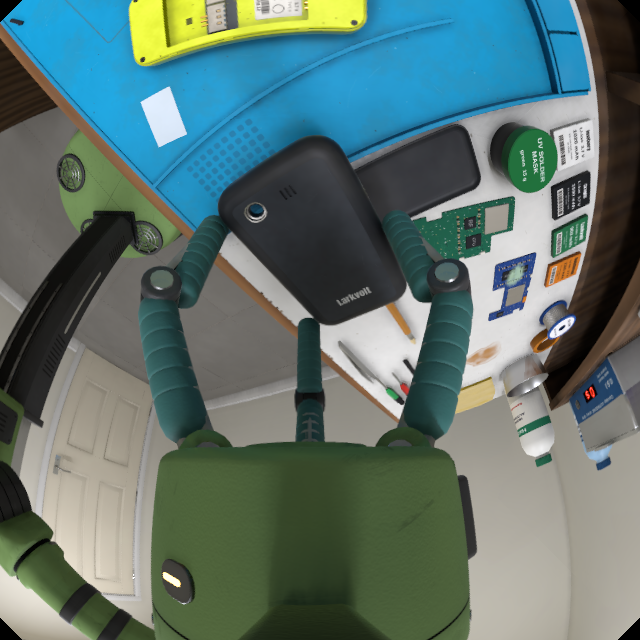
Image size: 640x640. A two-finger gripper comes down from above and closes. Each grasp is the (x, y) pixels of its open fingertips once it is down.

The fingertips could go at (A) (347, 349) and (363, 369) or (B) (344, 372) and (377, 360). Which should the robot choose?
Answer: B

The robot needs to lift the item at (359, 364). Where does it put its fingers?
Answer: [[349, 370], [372, 362]]

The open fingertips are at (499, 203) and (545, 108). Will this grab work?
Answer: Yes

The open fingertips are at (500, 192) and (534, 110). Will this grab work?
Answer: Yes

